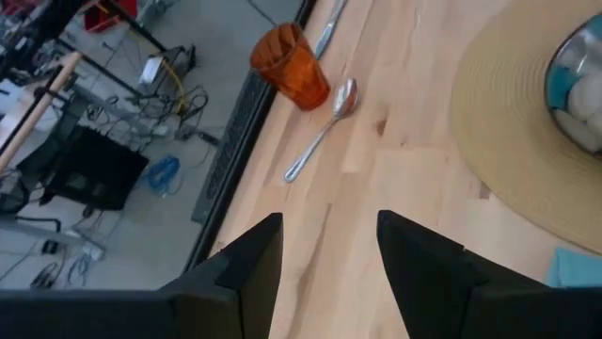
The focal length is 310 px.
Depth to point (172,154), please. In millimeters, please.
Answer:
About 2242 millimeters.
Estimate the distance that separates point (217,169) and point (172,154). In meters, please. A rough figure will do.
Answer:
Roughly 1.50 meters.
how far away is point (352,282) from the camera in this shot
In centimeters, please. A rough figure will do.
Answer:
Close to 34 centimeters.
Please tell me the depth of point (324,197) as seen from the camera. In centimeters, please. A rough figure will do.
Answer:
Looks like 41 centimeters.
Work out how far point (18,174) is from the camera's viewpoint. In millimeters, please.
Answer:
Around 1925 millimeters.
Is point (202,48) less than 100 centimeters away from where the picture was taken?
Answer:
No.
